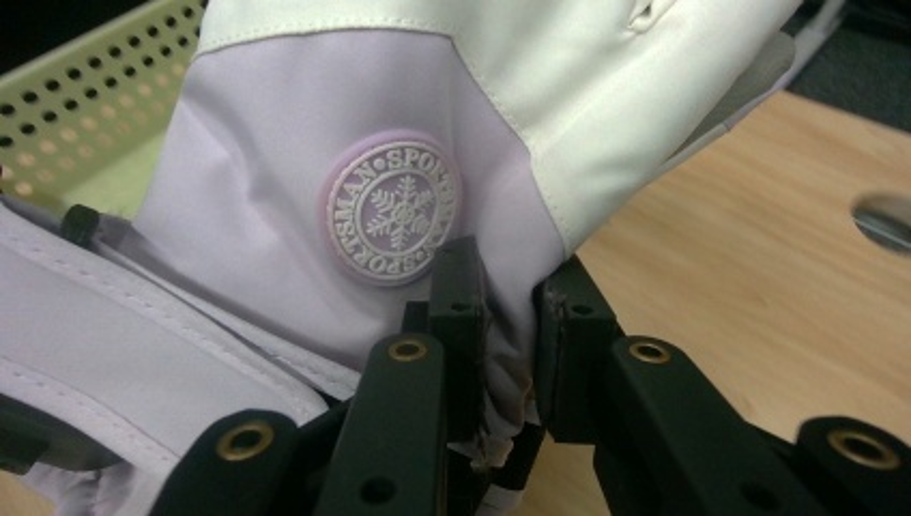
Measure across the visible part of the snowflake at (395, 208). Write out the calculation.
Actual span ~ 1.2 cm
Opposite edges: (377, 190), (419, 232)
Span in pixels = sqrt((419 - 377)**2 + (232 - 190)**2) = 59 px
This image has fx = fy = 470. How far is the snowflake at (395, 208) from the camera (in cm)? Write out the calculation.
Depth = focal length * actual span / span in pixels = 470 * 1.2 / 59 = 9.6 cm
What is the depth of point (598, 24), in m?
0.083
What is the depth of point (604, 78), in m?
0.086
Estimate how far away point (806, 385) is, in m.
0.236
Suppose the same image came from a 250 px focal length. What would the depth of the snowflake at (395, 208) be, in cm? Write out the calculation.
Depth = focal length * actual span / span in pixels = 250 * 1.2 / 59 = 5.1 cm
